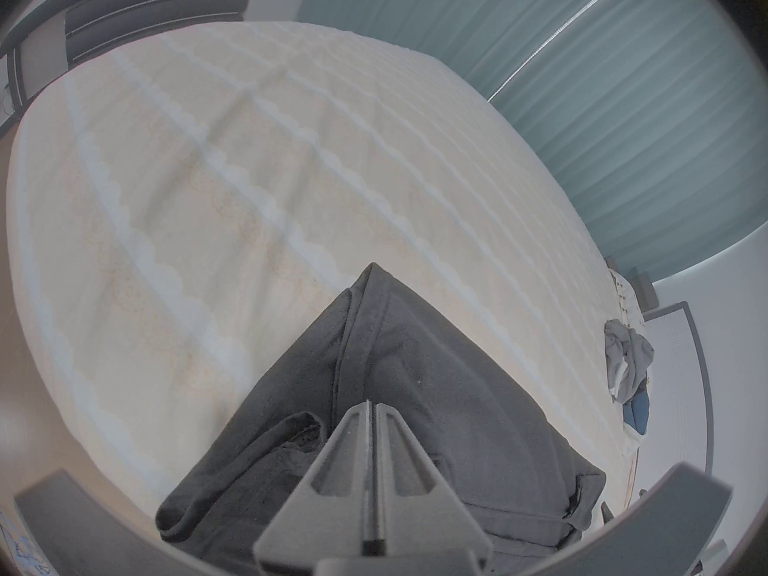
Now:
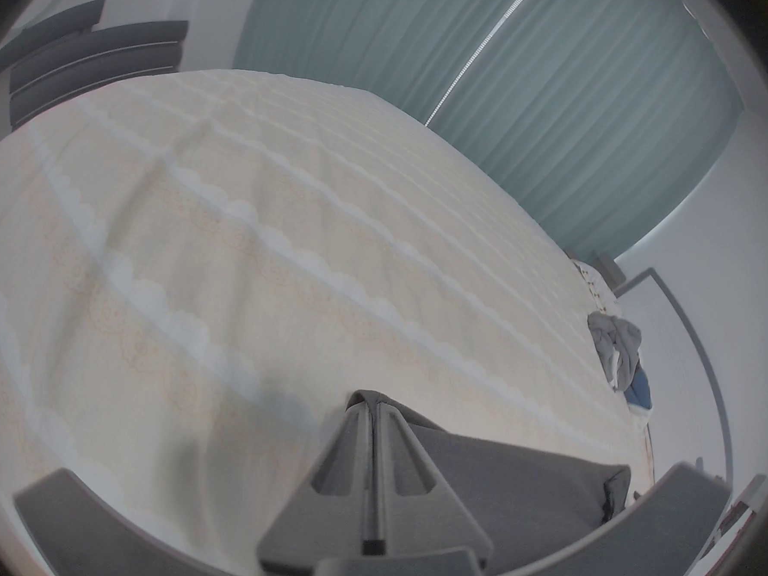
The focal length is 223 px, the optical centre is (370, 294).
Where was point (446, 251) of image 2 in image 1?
[469, 203]
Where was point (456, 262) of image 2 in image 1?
[477, 215]
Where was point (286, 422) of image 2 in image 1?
[314, 268]
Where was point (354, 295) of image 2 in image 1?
[381, 207]
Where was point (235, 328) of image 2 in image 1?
[293, 204]
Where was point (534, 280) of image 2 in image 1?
[556, 262]
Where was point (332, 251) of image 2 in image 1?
[371, 175]
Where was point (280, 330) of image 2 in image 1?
[323, 213]
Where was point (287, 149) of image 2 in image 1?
[348, 98]
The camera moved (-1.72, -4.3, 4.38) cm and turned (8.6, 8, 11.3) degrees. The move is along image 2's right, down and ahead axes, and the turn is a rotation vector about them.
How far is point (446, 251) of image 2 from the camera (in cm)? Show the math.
Same point in image 1: (469, 203)
Lens distortion: too large to triangulate
Estimated depth ≈ 23.1 cm
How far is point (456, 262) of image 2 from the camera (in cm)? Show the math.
Same point in image 1: (477, 215)
Lens distortion: too large to triangulate
Estimated depth ≈ 23.0 cm
